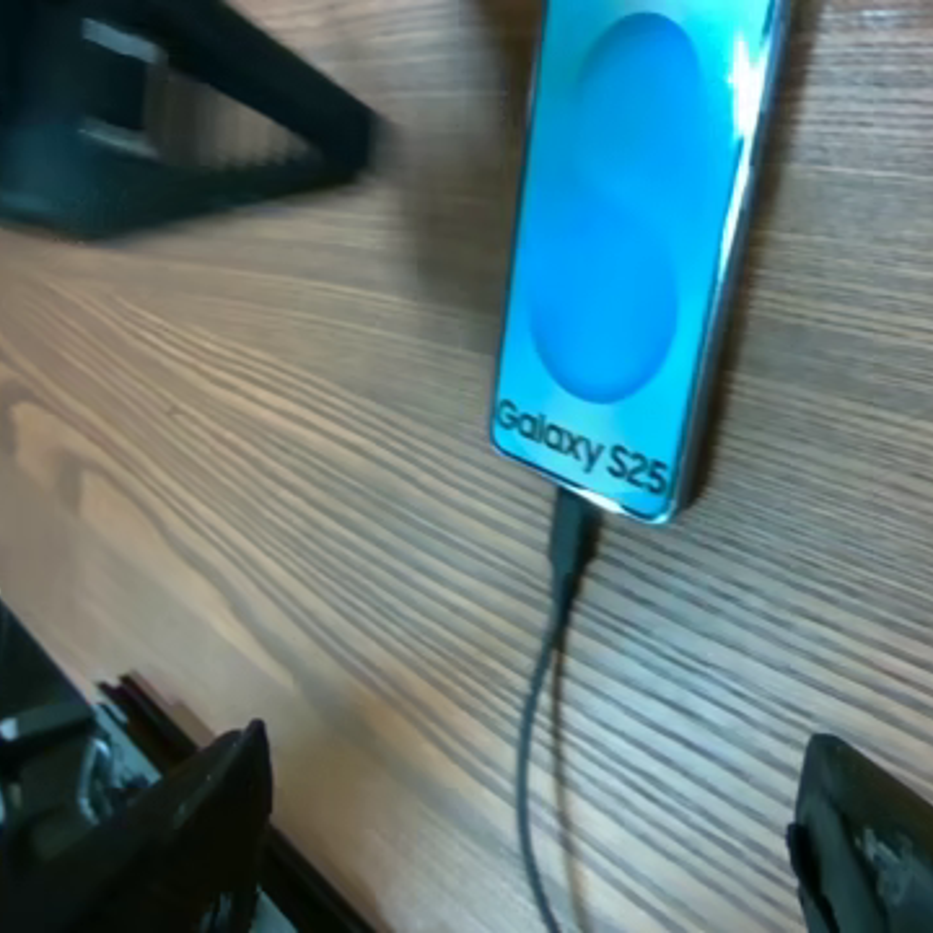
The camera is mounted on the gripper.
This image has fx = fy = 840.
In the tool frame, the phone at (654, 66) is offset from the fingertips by 1.1 inches to the right, 2.9 inches up and 5.8 inches forward.
